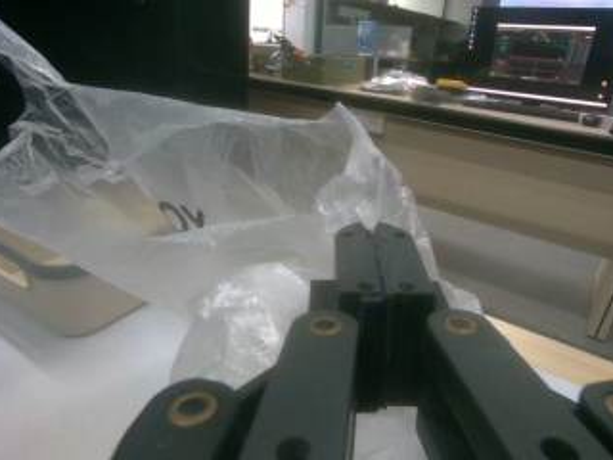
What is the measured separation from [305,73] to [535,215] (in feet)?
3.797

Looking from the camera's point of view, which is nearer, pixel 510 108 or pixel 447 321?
pixel 447 321

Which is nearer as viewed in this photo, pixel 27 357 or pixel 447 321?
pixel 447 321

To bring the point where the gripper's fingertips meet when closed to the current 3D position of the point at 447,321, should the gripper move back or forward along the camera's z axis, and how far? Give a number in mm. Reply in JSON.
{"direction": "back", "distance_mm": 42}

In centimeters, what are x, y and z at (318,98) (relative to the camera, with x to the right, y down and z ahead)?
(5.2, -51.6, 163.7)

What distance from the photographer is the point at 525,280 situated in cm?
194.9

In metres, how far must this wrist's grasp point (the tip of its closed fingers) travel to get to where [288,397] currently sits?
0.062

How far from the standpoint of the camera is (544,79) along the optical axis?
167.9 cm

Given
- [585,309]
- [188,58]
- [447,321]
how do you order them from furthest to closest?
[585,309] → [188,58] → [447,321]

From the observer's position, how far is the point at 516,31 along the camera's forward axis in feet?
5.529

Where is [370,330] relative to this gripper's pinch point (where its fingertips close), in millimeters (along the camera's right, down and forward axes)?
(-4, 13, -33)

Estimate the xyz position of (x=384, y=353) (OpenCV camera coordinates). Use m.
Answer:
(0.015, 0.024, 0.079)

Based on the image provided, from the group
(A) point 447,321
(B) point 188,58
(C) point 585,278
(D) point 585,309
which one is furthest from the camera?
(C) point 585,278

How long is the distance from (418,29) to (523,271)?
100.45 inches

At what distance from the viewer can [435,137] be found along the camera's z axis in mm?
1656

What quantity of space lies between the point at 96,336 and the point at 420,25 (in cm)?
389.6

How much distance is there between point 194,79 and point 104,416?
1.407 meters

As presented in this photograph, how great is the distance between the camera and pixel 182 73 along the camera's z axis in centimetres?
154.0

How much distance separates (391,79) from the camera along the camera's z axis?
1948mm

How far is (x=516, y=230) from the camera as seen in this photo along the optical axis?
63.63 inches

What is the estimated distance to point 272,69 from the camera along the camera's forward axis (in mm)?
1986

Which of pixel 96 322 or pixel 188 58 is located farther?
pixel 188 58

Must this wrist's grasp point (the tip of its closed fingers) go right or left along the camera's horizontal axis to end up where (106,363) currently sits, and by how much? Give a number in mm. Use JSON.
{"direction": "left", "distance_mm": 207}

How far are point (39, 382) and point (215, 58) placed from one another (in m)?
1.360

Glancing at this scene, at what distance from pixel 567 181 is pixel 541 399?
1.666 meters

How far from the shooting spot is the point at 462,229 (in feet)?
7.971

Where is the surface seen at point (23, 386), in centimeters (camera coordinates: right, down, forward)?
(-24.9, 13.8, 38.3)
